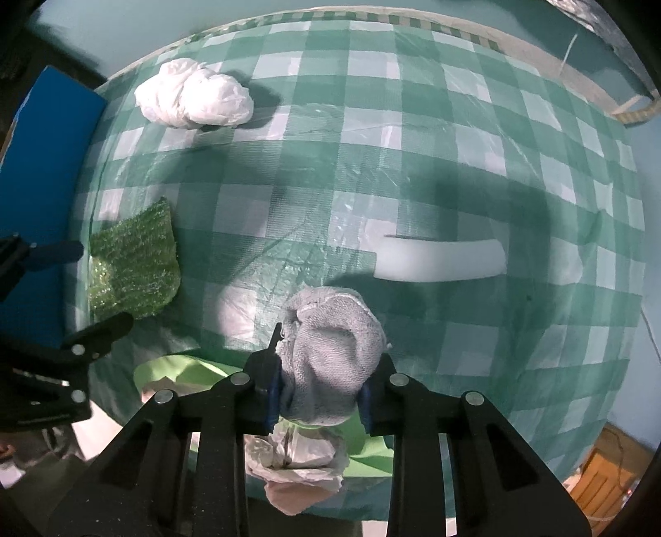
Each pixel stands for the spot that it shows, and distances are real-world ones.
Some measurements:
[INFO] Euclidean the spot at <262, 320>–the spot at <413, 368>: 8 cm
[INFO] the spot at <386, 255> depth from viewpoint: 11 cm
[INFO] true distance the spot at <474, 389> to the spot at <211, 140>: 20 cm
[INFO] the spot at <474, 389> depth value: 10 cm
